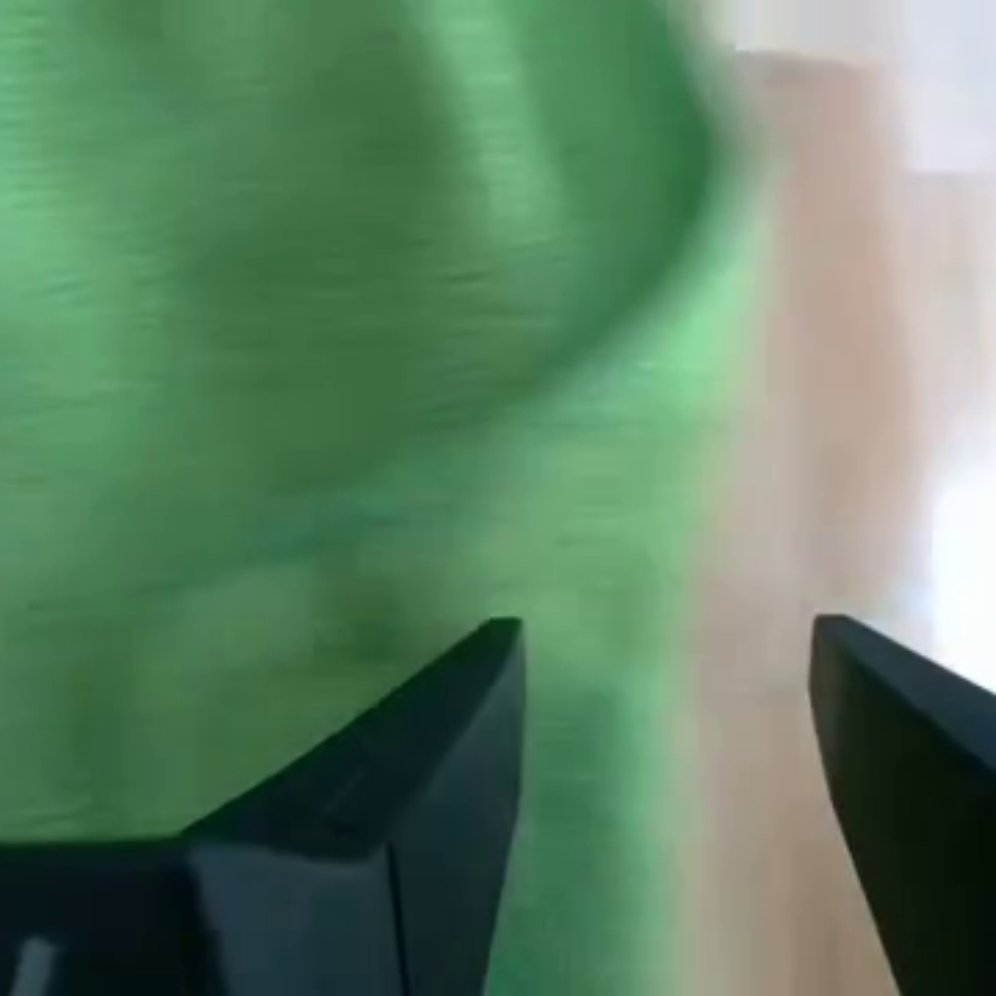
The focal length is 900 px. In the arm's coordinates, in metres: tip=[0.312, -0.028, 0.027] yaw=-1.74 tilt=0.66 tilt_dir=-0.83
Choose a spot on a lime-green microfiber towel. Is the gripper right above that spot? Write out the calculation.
Lime-green microfiber towel: pixel (219, 294)
Where the gripper would land: (554, 650)
Error right in the image ≈ -0.052 m
Error up in the image ≈ 0.050 m
Image right, in the arm's axes = (cos(yaw), sin(yaw)) = (cos(-1.74), sin(-1.74)) = (-0.168, -0.986)
Image up, in the arm's axes = (-sin(yaw), cos(yaw)) = (0.986, -0.168)
Move = error right * image right + error up * image up = -0.052 * (-0.168, -0.986) + 0.050 * (0.986, -0.168) = (0.058, 0.043) m
New position = tip + move = (0.312, -0.028) + (0.058, 0.043) = (0.370, 0.015) m
Length of the move = sqrt(0.058^2 + 0.043^2) = 0.072 m
Lined up (within 0.02 m)? 0.072 >= 0.02, so no
